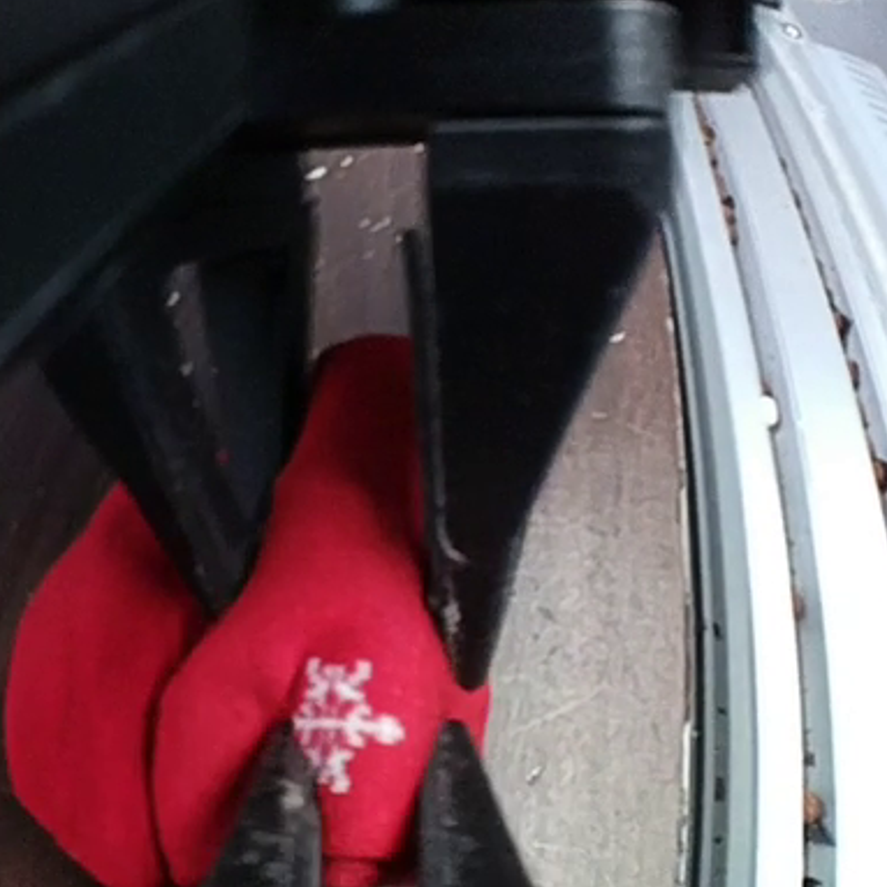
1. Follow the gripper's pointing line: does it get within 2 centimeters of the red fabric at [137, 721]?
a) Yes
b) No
b
